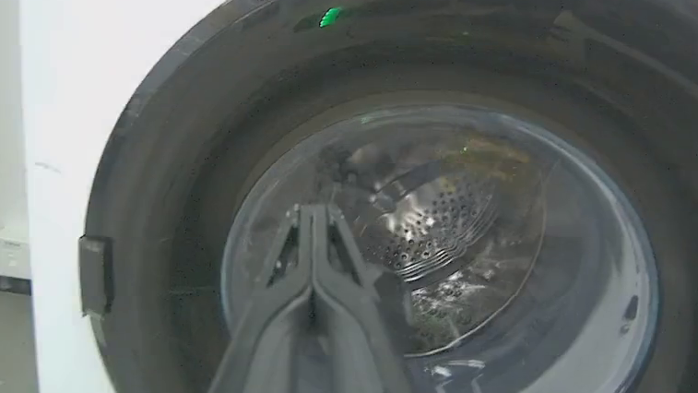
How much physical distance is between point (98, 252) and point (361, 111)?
207 mm

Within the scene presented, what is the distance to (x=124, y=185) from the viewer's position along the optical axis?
297 mm

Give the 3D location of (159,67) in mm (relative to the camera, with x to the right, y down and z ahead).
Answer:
(-120, -81, 276)

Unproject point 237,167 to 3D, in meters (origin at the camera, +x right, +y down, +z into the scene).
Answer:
(-0.082, -0.021, 0.324)

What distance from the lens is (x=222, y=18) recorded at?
0.871 ft

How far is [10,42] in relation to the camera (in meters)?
0.795

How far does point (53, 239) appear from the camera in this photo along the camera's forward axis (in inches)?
13.20

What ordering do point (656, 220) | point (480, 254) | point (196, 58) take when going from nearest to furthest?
1. point (196, 58)
2. point (656, 220)
3. point (480, 254)

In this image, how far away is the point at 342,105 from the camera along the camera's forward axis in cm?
31.4

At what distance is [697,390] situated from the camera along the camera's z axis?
0.341 metres

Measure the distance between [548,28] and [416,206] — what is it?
0.164 meters

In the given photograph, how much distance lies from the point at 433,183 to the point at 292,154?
117 millimetres

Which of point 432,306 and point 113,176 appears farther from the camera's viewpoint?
point 432,306

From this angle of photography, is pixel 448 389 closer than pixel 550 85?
No

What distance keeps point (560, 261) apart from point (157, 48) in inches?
13.85

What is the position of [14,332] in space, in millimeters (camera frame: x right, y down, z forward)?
(-696, 284, 882)

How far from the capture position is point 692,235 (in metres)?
0.326

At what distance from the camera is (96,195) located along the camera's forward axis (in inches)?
11.88

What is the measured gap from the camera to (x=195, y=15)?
28.9 cm

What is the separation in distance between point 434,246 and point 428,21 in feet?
0.631

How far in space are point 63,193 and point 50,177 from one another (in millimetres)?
15

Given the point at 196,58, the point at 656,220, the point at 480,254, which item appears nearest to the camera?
the point at 196,58

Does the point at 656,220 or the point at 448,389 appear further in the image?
the point at 448,389
